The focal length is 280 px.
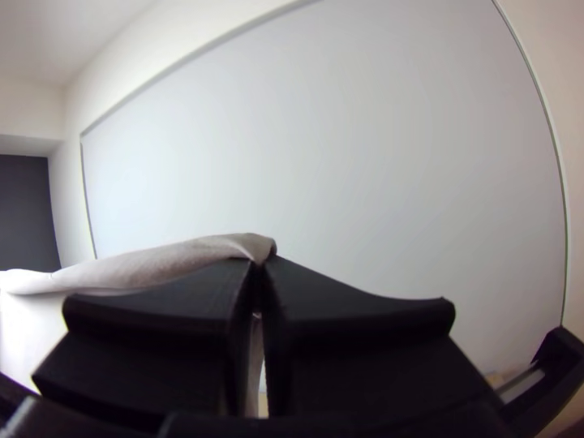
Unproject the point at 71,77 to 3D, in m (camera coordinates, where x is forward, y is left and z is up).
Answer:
(1.127, 1.322, 0.829)

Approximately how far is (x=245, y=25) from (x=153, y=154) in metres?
0.559

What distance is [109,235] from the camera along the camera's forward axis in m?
1.045

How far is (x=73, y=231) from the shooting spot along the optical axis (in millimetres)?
1192

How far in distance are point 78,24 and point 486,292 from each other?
1.965 meters

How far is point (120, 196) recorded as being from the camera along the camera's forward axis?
0.990m

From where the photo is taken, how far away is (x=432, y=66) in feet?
1.879

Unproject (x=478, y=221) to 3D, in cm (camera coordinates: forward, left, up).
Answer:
(59.9, -48.1, -2.1)

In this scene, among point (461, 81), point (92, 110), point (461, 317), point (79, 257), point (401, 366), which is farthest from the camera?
point (79, 257)

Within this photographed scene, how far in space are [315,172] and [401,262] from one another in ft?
1.074

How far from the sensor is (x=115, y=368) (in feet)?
0.103

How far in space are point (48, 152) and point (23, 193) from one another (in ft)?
1.085

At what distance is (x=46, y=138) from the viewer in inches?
44.64

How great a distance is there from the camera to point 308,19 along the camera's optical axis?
659 mm

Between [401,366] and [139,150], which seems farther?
[139,150]

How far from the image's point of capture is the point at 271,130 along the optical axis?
0.742m

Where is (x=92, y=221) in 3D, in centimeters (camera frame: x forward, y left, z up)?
(109.6, 94.9, -3.7)

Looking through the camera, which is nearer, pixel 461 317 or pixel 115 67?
pixel 461 317

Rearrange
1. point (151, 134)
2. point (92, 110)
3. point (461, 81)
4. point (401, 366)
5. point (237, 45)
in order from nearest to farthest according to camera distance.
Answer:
point (401, 366) < point (461, 81) < point (237, 45) < point (151, 134) < point (92, 110)

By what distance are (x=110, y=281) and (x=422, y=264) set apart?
2.270 ft

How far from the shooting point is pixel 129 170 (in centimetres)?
95.7

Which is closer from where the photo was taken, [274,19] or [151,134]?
[274,19]

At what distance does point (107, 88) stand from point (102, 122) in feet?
0.557
